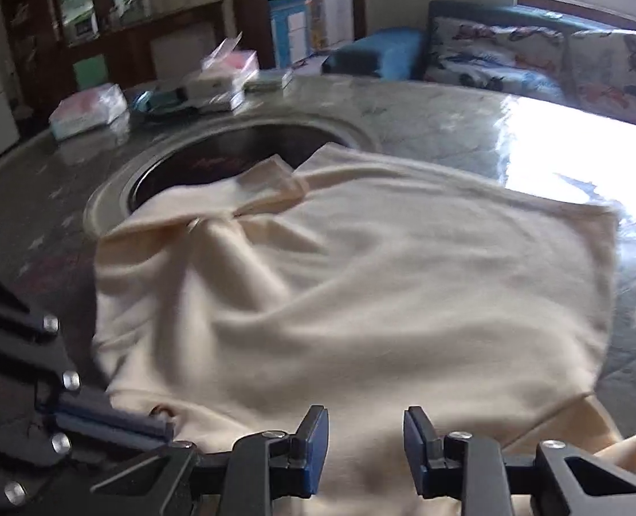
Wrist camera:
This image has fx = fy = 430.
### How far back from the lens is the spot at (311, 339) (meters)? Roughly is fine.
about 0.23 meters

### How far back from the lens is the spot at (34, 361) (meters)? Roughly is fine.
about 0.13 meters

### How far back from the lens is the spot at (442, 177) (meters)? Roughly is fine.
about 0.36 meters

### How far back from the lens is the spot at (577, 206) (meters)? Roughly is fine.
about 0.29 meters

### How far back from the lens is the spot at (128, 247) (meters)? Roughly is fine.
about 0.31 meters

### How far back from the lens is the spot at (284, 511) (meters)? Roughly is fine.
about 0.15 meters

